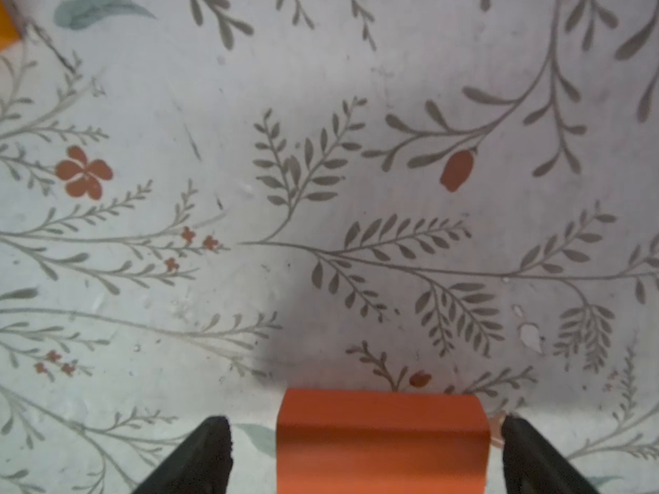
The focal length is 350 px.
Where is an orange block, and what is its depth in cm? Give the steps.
Pixel: (372, 453)
Edges: (276, 449), (487, 458)
Apparent size = sqrt((487 - 276)**2 + (458 - 449)**2) = 211 px
Physical size ~ 5.9 cm
Depth = focal length * physical size / apparent size = 350 * 5.9 / 211 = 9.8 cm
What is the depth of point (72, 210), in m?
0.10
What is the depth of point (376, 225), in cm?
10.0
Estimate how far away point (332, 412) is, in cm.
10.3
